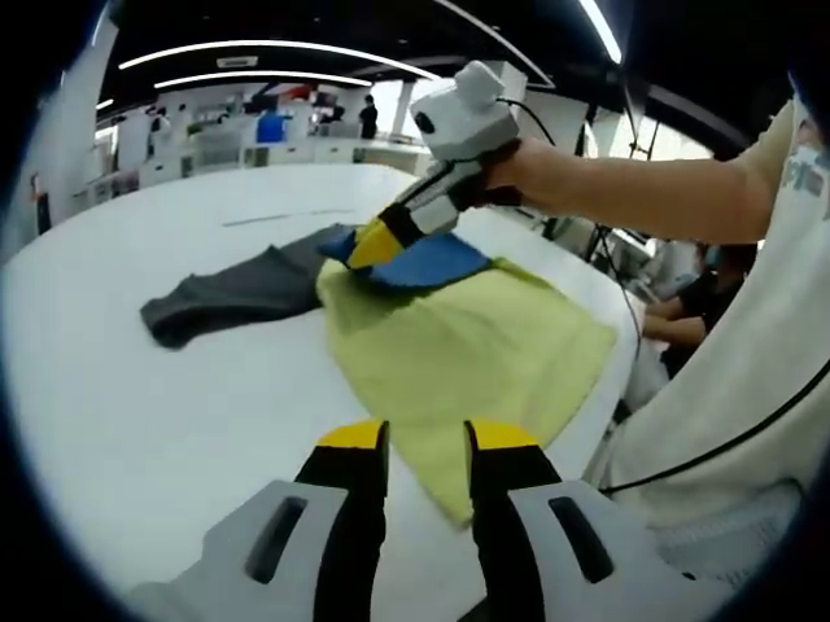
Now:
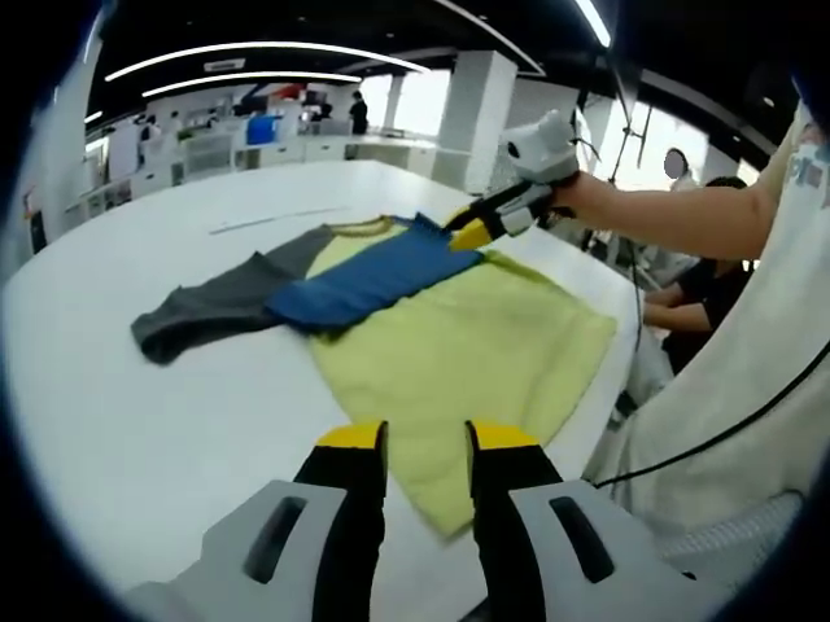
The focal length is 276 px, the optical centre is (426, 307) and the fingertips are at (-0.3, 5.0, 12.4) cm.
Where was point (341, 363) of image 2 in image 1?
[354, 357]
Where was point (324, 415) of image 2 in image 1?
[337, 405]
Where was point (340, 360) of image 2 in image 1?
[353, 354]
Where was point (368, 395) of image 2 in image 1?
[379, 390]
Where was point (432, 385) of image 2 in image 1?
[441, 382]
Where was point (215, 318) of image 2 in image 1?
[228, 306]
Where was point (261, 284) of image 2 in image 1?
[275, 276]
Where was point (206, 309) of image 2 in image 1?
[219, 297]
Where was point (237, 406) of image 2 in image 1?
[250, 393]
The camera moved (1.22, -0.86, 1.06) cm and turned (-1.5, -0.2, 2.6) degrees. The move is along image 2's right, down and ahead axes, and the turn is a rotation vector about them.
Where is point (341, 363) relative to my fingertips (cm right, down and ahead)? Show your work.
In image 1: (354, 357)
Lens distortion: too large to triangulate
Estimated depth ≈ 22.1 cm
Right of the camera ≈ -7.1 cm
Down from the camera ≈ 4.8 cm
Offset = (right, down, depth) - fingertips = (-7.1, 4.8, 22.1) - (-0.3, 5.0, 12.4) = (-6.8, -0.2, 9.7) cm
Between the fingers? no
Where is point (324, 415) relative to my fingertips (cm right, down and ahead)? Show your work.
In image 1: (337, 405)
Lens distortion: too large to triangulate
Estimated depth ≈ 18.2 cm
Right of the camera ≈ -7.4 cm
Down from the camera ≈ 8.0 cm
Offset = (right, down, depth) - fingertips = (-7.4, 8.0, 18.2) - (-0.3, 5.0, 12.4) = (-7.1, 3.0, 5.8) cm
Between the fingers? no
